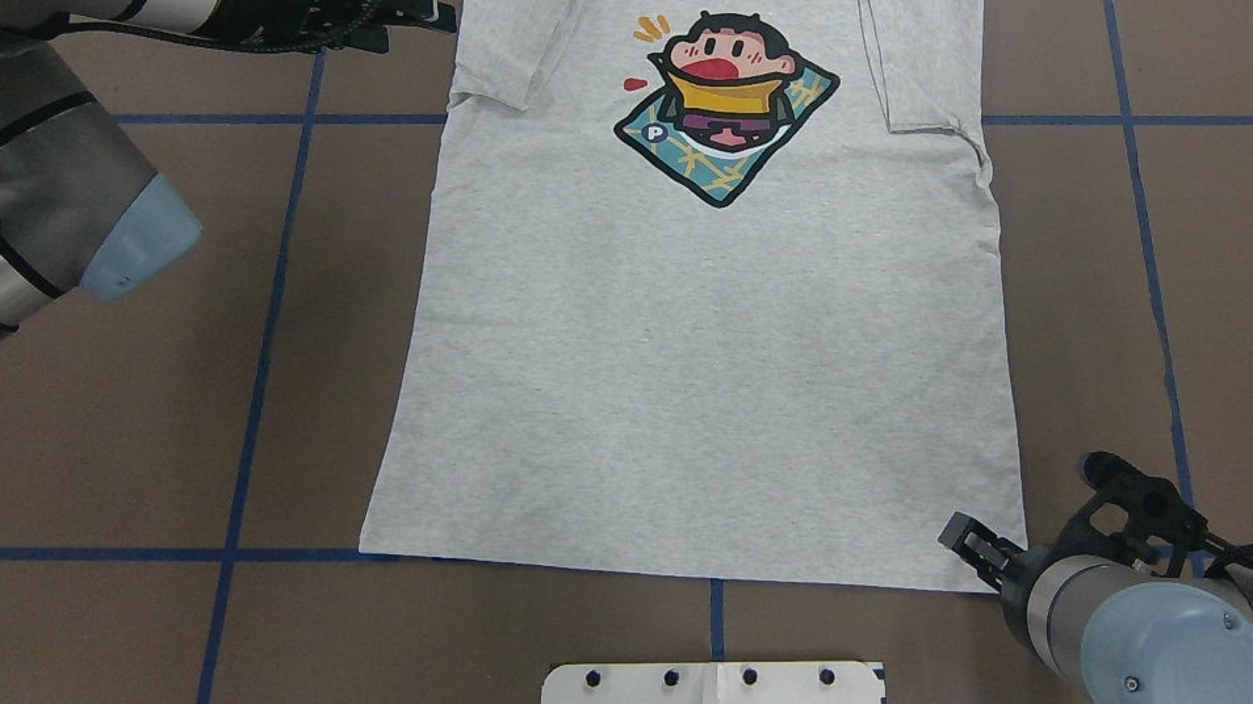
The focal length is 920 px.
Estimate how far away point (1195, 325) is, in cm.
82.9
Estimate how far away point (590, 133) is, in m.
0.887
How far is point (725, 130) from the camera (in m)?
0.891
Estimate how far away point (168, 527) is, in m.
0.760
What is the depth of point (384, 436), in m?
0.786
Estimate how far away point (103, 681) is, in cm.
71.4
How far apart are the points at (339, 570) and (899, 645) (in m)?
0.456
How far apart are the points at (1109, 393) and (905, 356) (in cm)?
18.1
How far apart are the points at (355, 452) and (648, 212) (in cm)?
32.8
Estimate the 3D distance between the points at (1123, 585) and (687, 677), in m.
0.375
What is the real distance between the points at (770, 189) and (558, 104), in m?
0.225
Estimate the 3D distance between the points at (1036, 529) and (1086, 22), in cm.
50.6
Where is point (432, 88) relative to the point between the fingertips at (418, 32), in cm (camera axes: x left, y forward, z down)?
5.0, 18.0, 1.7
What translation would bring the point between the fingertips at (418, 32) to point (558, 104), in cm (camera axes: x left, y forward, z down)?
-7.6, 17.5, 3.3
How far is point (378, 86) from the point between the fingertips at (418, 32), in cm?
20.9
